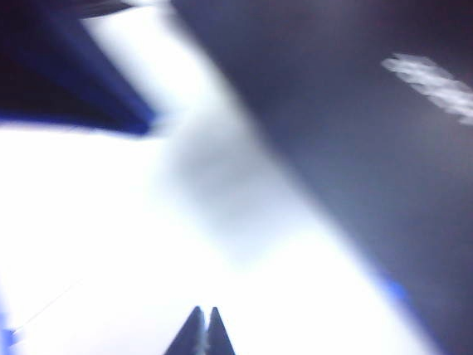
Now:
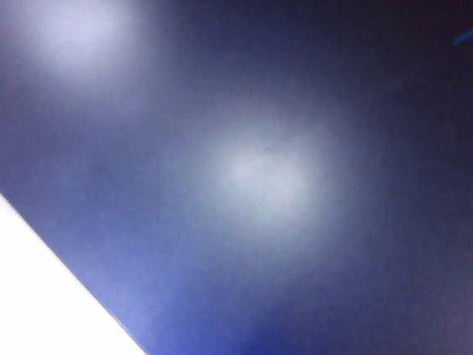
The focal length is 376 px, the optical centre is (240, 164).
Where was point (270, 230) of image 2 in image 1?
out of view
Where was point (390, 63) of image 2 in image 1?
out of view
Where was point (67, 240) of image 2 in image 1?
[392, 246]
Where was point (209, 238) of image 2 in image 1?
out of view
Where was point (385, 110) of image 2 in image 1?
out of view
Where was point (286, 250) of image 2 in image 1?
out of view
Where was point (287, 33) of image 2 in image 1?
out of view
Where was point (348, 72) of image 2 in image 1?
out of view
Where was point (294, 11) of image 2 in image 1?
out of view
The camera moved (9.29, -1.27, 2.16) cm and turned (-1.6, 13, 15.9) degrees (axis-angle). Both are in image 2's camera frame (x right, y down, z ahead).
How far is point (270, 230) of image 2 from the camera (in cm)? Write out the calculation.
Match in image 1: out of view, so can't triangulate
Depth ~ 12.3 cm
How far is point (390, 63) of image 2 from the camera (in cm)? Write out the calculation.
Match in image 1: out of view, so can't triangulate
Depth ~ 13.9 cm
